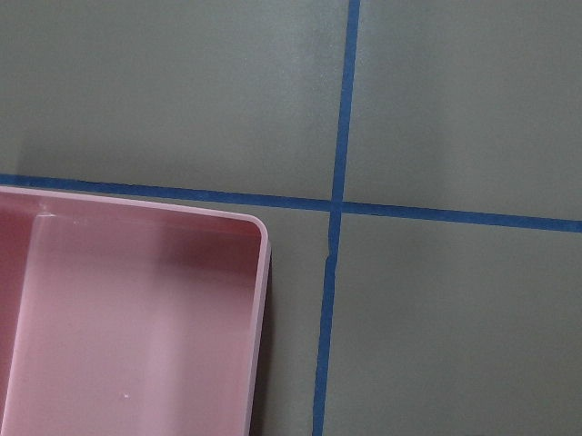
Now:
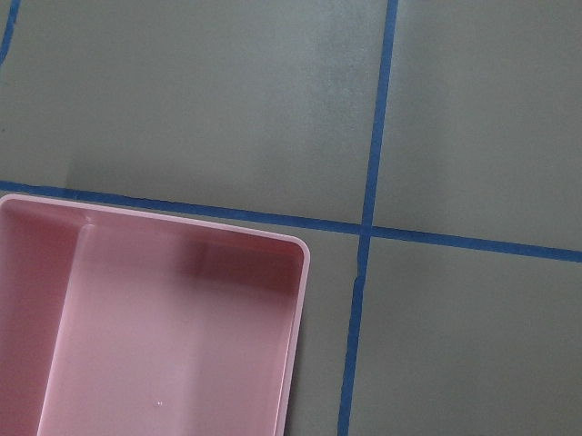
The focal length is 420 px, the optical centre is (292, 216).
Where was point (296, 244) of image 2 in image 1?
[252, 223]
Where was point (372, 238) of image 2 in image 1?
[343, 214]
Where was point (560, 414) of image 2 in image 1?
[544, 390]
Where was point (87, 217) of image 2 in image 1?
[41, 204]
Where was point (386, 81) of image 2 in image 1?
[354, 46]
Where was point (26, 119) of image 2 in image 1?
out of view
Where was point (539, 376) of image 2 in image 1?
[522, 352]
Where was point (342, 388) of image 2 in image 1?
[316, 372]
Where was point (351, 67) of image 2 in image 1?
[315, 33]
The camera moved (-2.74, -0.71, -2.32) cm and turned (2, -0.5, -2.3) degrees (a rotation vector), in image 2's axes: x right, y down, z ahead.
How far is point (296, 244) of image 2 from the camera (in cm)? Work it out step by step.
In image 1: (252, 223)
Lens distortion: small
Corrected for the turn = (252, 223) rotated by (-2, 0.5, 2.3) degrees = (255, 236)
Parallax in x = 255 - 296 = -41 px
Pixels from centre = 255 - 292 = -37 px
Depth = (focal length × move right - pixels from centre × move ahead) / parallax = (420 × (-2.74) - (-37) × (-2.32)) / (-41) = (-1150.8 - 85.84) / (-41) = -1236.64 / (-41) = 30.2 cm
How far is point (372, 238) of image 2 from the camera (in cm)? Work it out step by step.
In image 1: (343, 214)
Lens distortion: small
Corrected for the turn = (343, 214) rotated by (-2, 0.5, 2.3) degrees = (346, 231)
Parallax in x = 346 - 372 = -26 px
Pixels from centre = 346 - 292 = 54 px
Depth = (focal length × move right - pixels from centre × move ahead) / parallax = (420 × (-2.74) - 54 × (-2.32)) / (-26) = (-1150.8 - (-125.28)) / (-26) = -1025.52 / (-26) = 39.4 cm
